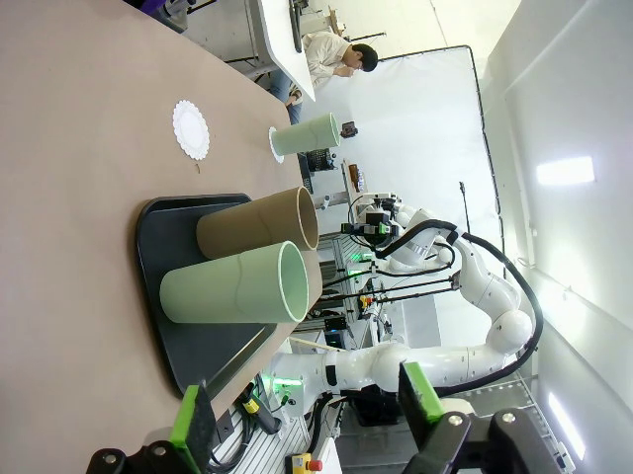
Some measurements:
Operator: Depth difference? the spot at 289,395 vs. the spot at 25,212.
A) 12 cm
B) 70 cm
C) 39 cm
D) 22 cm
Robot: B
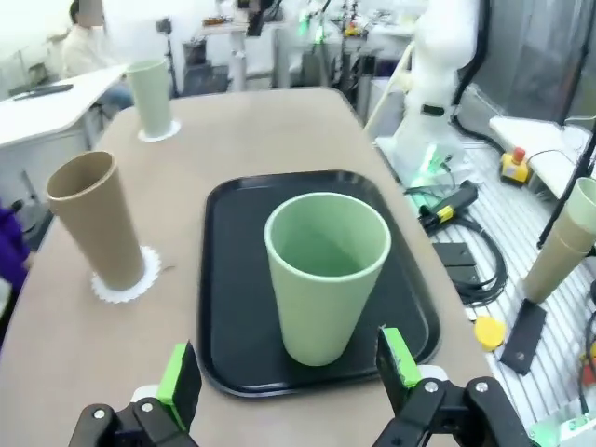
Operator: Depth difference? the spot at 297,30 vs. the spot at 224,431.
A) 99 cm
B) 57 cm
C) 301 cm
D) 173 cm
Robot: D
